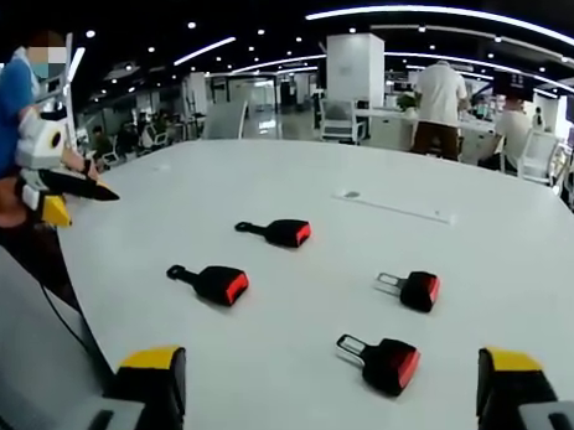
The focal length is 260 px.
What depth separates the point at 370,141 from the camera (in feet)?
10.991

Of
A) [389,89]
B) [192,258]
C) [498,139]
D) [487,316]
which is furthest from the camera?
[389,89]

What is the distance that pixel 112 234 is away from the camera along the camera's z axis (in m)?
0.564

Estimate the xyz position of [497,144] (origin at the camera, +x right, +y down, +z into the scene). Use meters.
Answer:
(2.130, -0.800, 1.986)

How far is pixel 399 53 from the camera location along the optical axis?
5.267 m

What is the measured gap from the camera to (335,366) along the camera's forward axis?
0.231 meters

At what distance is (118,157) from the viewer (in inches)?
168.48

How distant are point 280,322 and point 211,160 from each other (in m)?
0.978

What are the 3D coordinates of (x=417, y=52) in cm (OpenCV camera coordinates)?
(305.5, -417.8, 502.8)

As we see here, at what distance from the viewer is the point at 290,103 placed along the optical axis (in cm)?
621.7

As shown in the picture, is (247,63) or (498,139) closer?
(498,139)

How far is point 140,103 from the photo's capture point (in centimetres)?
577.1

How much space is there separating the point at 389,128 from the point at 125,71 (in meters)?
6.604

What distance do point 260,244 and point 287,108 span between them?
6.402m

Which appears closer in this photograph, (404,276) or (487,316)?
(487,316)

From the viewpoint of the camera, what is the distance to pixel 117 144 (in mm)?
4809

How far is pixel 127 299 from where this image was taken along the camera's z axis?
34.8 cm

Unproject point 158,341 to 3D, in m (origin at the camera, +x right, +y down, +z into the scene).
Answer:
(-0.169, 0.154, 0.275)

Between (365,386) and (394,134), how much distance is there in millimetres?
3446

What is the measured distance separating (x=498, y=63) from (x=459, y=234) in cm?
691.6

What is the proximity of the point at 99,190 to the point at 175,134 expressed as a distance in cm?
634.0

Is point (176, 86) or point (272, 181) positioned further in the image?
point (176, 86)

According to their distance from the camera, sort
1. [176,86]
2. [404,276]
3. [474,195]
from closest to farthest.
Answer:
1. [404,276]
2. [474,195]
3. [176,86]
